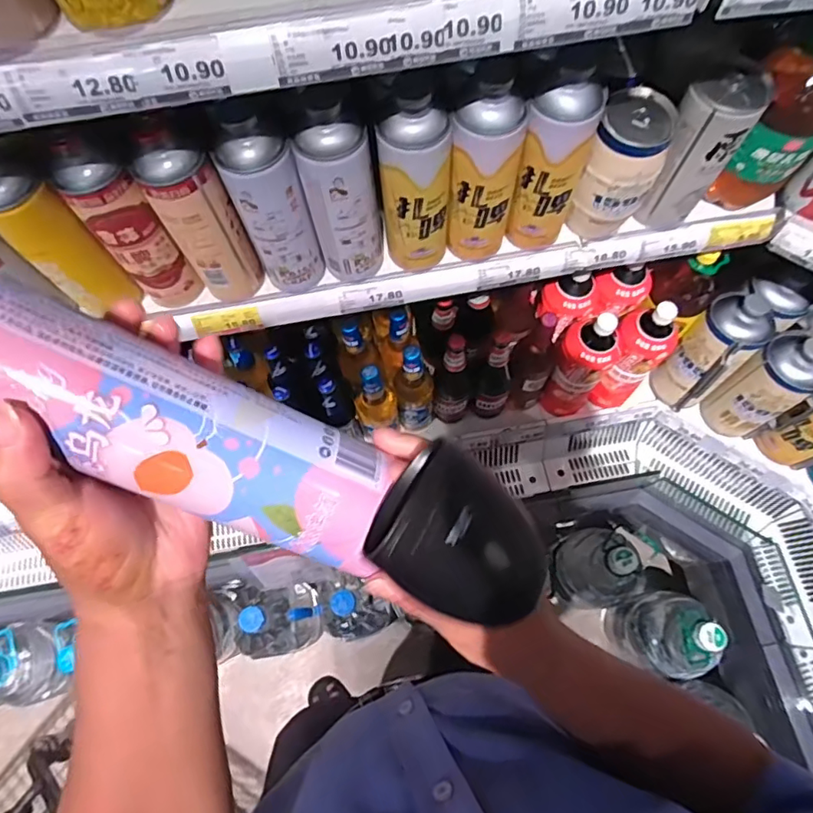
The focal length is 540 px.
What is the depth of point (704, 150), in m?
0.608
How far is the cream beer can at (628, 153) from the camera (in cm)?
65.9
